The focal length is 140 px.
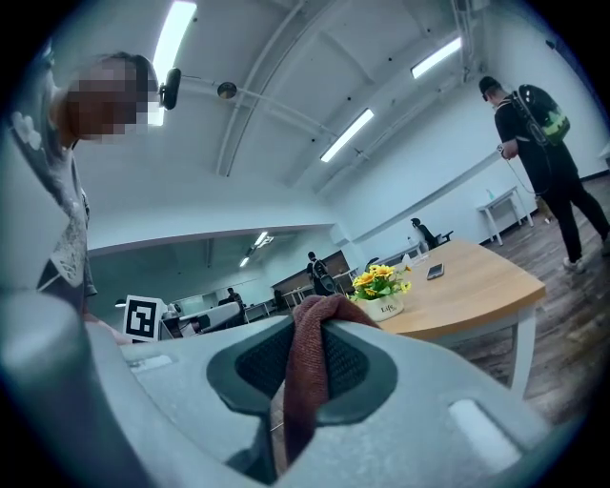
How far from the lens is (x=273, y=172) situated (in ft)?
10.000

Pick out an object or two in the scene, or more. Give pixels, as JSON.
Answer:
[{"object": "cloth", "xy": [307, 376]}]

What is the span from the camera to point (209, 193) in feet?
6.935

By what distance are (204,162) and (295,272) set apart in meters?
4.539

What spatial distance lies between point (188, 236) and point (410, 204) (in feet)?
13.752

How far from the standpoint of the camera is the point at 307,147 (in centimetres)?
272.9

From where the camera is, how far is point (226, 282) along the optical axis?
5378 millimetres

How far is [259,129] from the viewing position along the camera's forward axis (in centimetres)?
201.0

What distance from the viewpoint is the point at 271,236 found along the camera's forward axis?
4.758m

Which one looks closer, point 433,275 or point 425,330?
point 425,330

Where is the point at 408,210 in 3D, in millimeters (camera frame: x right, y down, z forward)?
(2293, -796, 2860)

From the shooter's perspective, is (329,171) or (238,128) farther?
(329,171)

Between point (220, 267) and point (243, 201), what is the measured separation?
435.3 cm

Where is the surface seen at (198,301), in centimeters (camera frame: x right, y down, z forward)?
(-445.0, 231.5, 486.3)

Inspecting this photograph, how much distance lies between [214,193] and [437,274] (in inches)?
115.12

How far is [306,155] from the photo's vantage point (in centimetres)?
289.0

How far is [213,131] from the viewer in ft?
5.713

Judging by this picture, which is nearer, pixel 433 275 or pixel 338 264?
pixel 433 275
